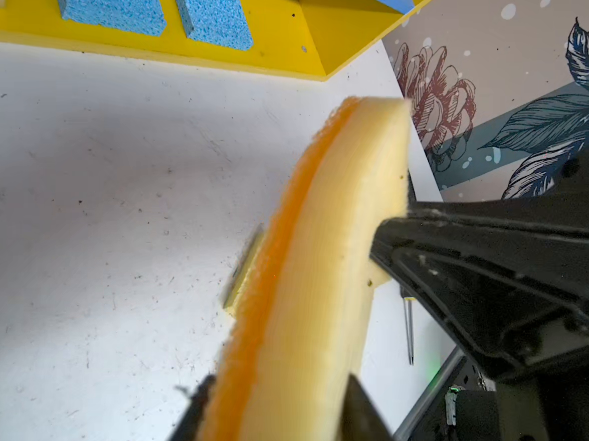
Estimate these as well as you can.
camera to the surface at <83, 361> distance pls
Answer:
0.202m.
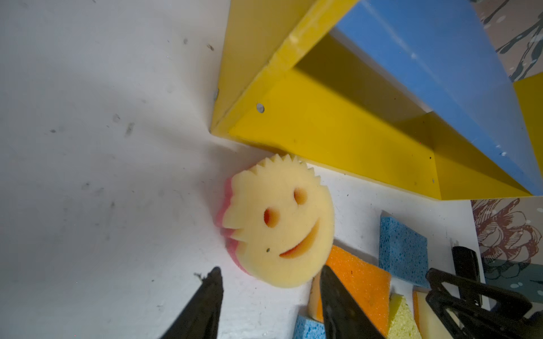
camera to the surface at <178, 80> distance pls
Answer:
0.170m.
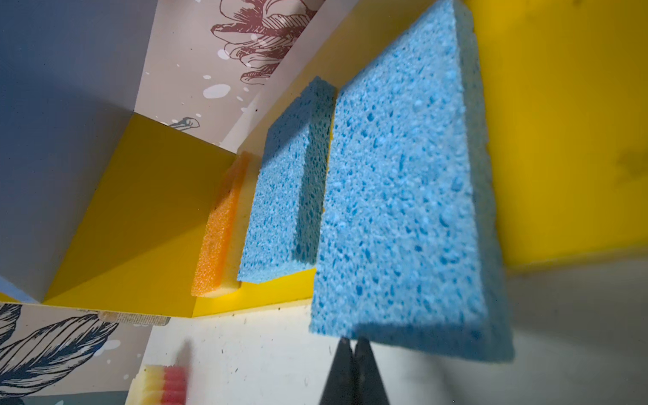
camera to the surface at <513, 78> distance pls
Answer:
0.086m.
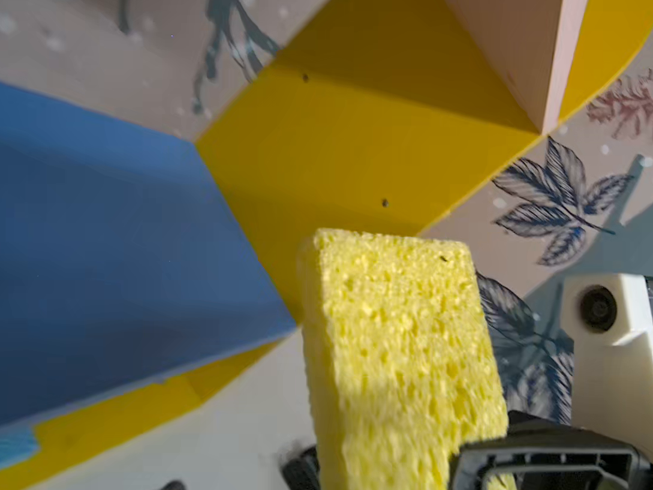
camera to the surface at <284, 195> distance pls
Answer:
0.378m.
